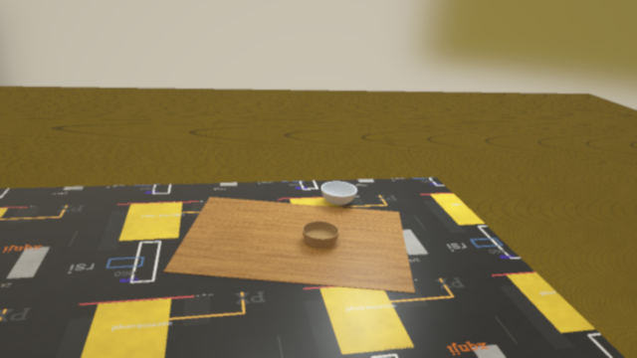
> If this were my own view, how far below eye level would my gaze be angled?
23°
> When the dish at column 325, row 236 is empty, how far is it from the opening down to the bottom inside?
2 cm
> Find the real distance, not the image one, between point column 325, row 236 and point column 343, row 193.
23 cm
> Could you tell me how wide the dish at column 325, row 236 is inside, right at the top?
8 cm
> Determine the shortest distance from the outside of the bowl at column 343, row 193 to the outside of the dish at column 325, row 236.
12 cm
